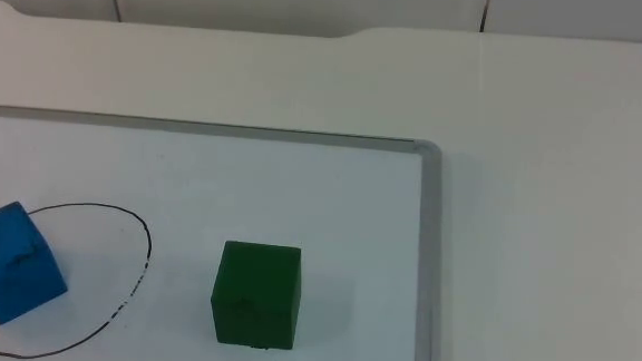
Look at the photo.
Edge to edge, the green cube at (259, 283) spans 0.053 m.
